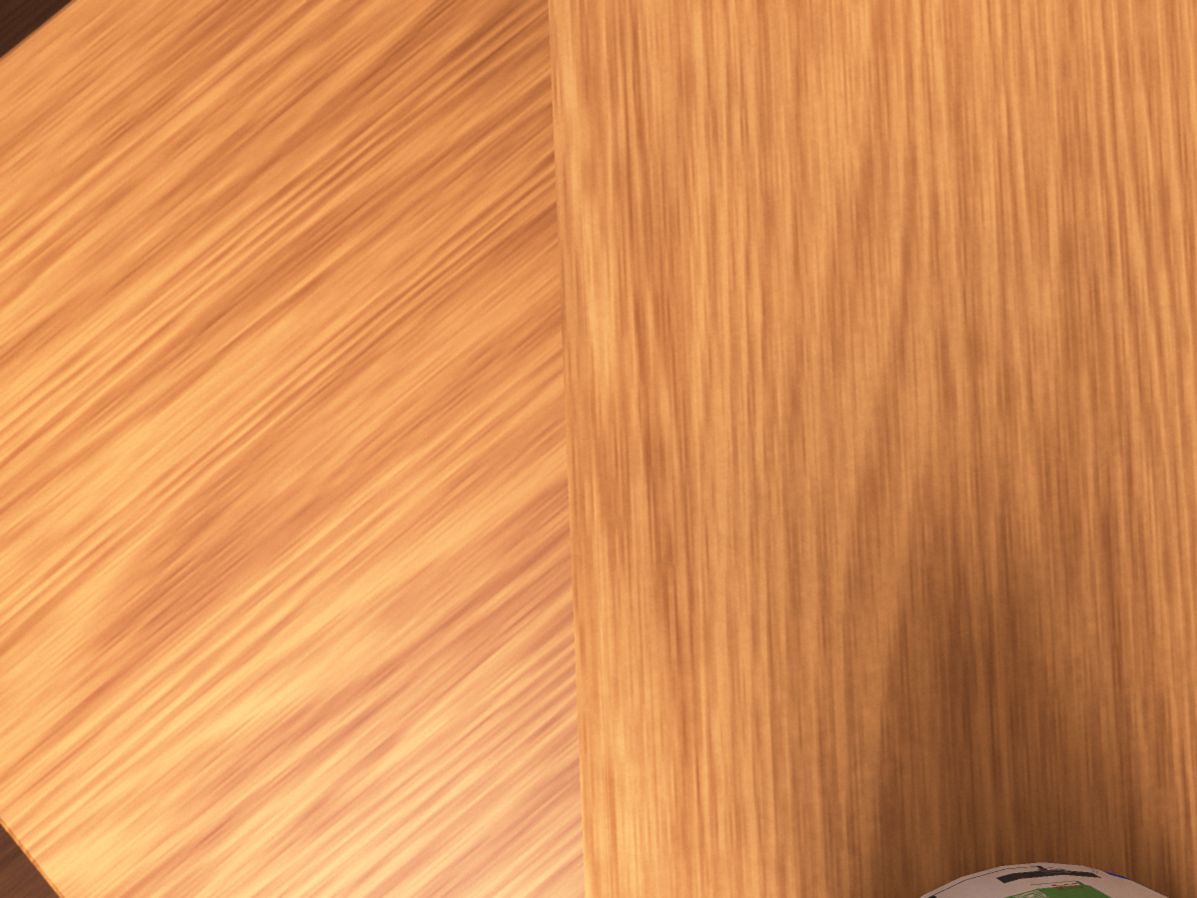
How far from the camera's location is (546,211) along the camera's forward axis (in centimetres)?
103.0

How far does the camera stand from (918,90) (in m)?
0.414

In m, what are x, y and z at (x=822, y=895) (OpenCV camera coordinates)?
(0.035, 0.070, 0.406)

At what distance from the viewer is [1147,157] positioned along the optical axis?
413 mm

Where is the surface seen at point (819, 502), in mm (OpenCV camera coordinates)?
(35, 8, 409)

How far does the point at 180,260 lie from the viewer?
1029mm

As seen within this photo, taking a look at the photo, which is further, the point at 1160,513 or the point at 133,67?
the point at 133,67

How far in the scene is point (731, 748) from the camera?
407 mm

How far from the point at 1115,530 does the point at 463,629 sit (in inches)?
24.73

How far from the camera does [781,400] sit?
41.0cm

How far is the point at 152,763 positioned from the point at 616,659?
641mm

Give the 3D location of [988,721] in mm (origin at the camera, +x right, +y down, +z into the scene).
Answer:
(61, 43, 407)

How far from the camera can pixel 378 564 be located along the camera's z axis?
102.1cm

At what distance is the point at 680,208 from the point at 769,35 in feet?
0.103

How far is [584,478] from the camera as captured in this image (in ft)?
1.344

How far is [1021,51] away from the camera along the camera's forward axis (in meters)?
0.414

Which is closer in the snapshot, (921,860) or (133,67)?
(921,860)

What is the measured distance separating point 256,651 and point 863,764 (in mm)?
638

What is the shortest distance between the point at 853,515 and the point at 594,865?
0.069 m

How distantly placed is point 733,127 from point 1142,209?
0.218 ft

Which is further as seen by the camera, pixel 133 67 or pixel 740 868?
pixel 133 67
